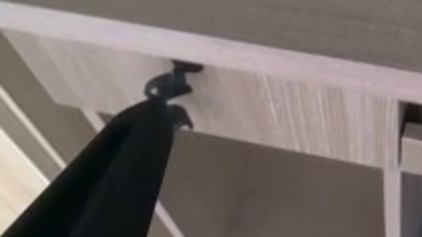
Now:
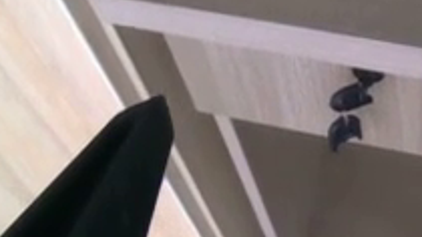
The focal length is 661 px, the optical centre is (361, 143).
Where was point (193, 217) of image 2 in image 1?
hidden
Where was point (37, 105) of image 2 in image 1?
out of view
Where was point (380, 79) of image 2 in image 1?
[200, 70]
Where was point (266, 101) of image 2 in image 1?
[111, 93]
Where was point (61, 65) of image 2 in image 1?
out of view
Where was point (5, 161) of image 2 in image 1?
out of view
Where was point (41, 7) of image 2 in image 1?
out of view
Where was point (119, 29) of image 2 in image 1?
out of view
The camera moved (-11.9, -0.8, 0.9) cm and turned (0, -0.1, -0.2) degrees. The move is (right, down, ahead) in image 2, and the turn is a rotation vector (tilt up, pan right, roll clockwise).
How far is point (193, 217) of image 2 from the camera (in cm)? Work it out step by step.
In image 1: hidden, so can't triangulate
Depth ≈ 68.2 cm
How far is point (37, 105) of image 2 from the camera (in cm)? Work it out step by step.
In image 1: out of view, so can't triangulate
Depth ≈ 52.5 cm
